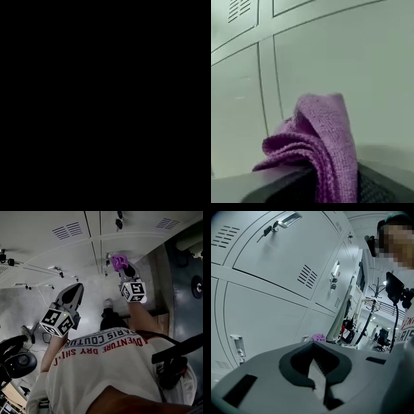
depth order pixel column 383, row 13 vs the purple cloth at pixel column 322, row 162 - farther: Pixel column 383, row 13.
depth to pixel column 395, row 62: 12.7 centimetres.
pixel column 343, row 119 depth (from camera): 10.0 centimetres.
